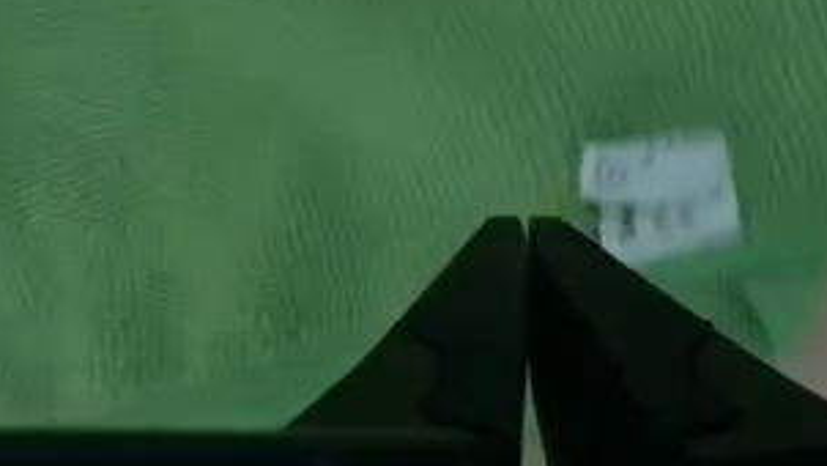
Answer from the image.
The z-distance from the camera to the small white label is 14.8 centimetres.
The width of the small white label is 2.3 centimetres.
